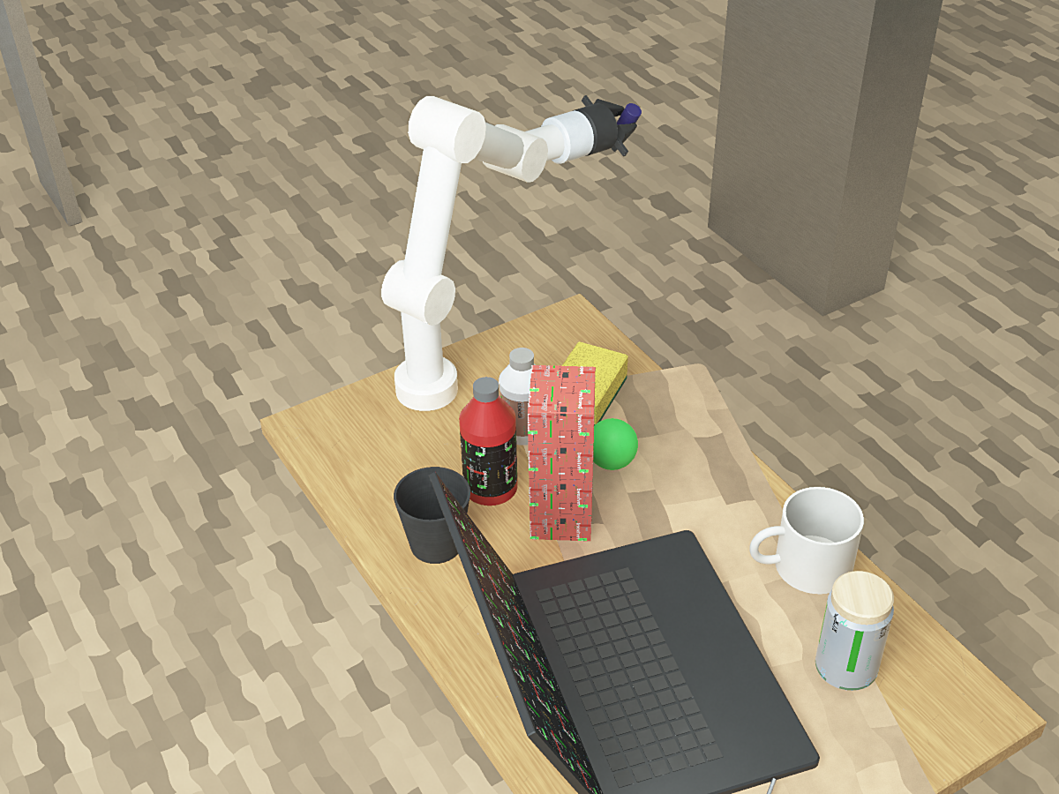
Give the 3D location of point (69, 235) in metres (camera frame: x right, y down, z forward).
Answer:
(-1.149, -0.402, 3.336)

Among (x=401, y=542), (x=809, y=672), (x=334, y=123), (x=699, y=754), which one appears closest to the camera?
(x=699, y=754)

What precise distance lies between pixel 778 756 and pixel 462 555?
0.377m

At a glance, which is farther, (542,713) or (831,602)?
(831,602)

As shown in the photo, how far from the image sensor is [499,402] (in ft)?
5.063

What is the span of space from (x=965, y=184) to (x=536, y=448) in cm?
235.3

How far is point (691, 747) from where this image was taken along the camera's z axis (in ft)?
4.402

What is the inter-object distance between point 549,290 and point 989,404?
1014mm

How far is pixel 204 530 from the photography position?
257.9 centimetres

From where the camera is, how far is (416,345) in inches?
66.53

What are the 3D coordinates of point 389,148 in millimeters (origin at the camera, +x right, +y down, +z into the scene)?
(-380, -675, 3627)

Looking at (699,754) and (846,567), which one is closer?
(699,754)

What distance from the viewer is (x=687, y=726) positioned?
1.360 meters

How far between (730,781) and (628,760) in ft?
0.333

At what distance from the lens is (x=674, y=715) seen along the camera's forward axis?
137.1cm

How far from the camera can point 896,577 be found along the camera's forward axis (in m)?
2.467

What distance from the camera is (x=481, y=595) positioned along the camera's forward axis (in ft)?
4.108
